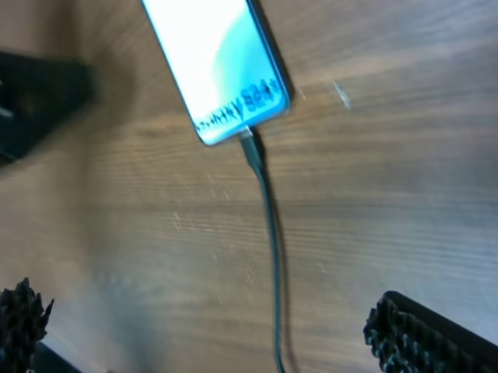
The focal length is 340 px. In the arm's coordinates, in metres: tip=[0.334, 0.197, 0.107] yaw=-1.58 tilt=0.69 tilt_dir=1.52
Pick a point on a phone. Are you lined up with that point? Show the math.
Phone: at (222, 58)
Spot straight below the gripper: (356, 185)
Gap right in the image ~ -0.084 m
Gap up in the image ~ 0.060 m
Image right, in the arm's axes = (cos(yaw), sin(yaw)) = (cos(-1.58), sin(-1.58)) = (-0.009, -1.000)
Image up, in the arm's axes = (-sin(yaw), cos(yaw)) = (1.000, -0.009)
Move = gap right * image right + gap up * image up = -0.084 * (-0.009, -1.000) + 0.060 * (1.000, -0.009) = (0.061, 0.083) m
New position = tip + move = (0.334, 0.197) + (0.061, 0.083) = (0.395, 0.280) m
Length of the move = sqrt(0.061**2 + 0.083**2) = 0.103 m
Lined up (within 0.02 m)? 0.103 >= 0.02, so no
